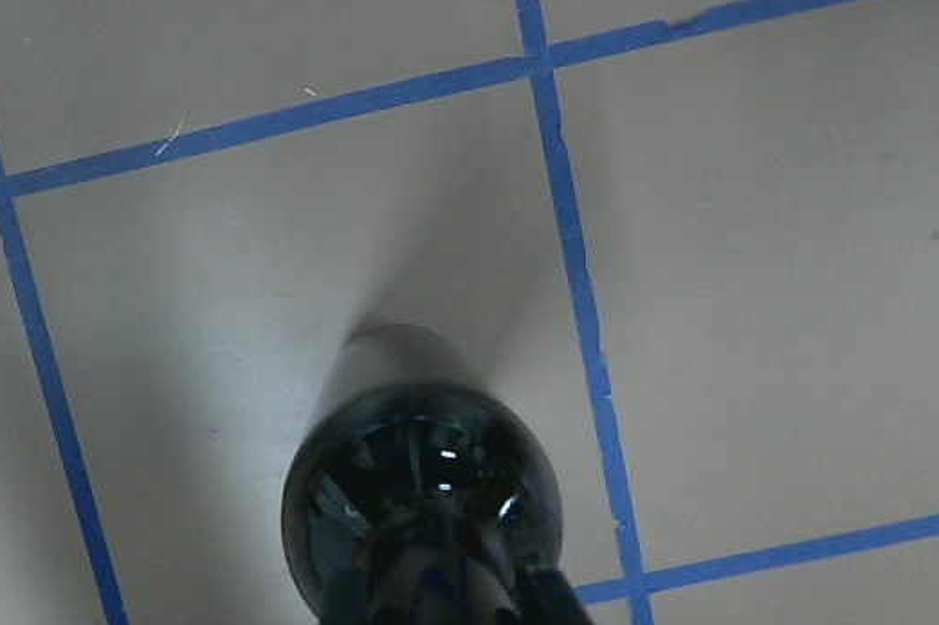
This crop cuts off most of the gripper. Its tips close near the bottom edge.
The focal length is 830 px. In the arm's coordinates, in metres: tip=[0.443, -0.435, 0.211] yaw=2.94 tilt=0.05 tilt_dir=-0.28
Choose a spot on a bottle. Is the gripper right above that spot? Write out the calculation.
Bottle: pixel (426, 512)
Going straight down, the gripper lands at: (447, 619)
Gap right in the image: about -0.004 m
Gap up in the image: about 0.009 m
Image right, in the arm's axes = (cos(yaw), sin(yaw)) = (cos(2.94), sin(2.94)) = (-0.980, 0.200)
Image up, in the arm's axes = (-sin(yaw), cos(yaw)) = (-0.200, -0.980)
Move = gap right * image right + gap up * image up = -0.004 * (-0.980, 0.200) + 0.009 * (-0.200, -0.980) = (0.002, -0.010) m
Target = tip + move = (0.443, -0.435) + (0.002, -0.010) = (0.445, -0.445) m
Length of the move = sqrt(0.002^2 + (-0.010)^2) = 0.010 m
Lined up (within 0.02 m)? 0.010 < 0.02, so yes
